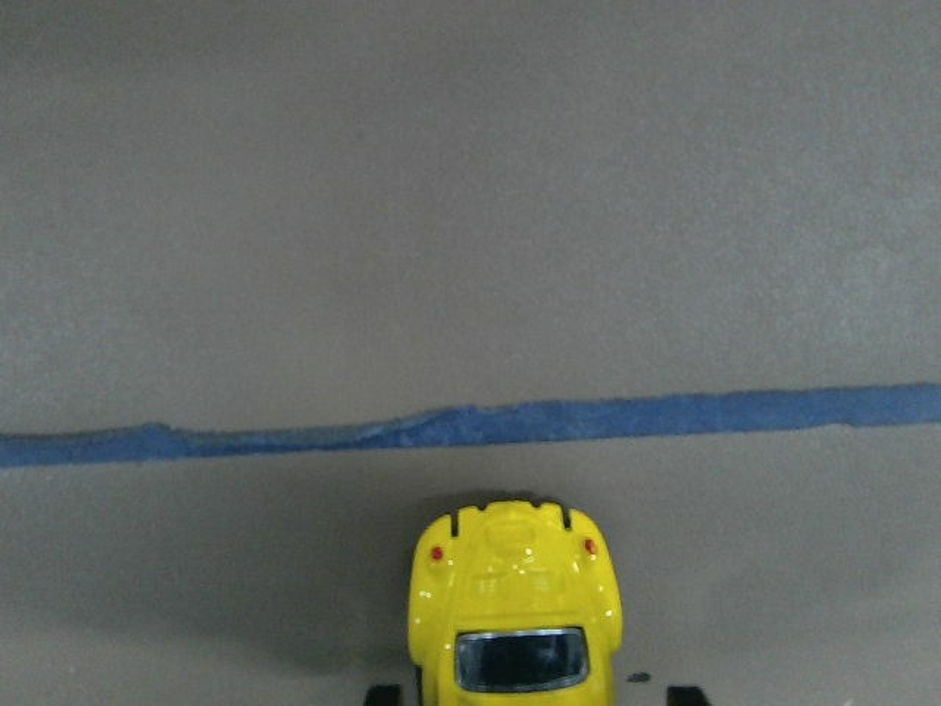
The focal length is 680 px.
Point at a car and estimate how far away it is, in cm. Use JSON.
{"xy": [515, 596], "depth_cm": 13.9}
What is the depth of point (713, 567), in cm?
16.7
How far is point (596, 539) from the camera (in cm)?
15.0
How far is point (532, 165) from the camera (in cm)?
13.9
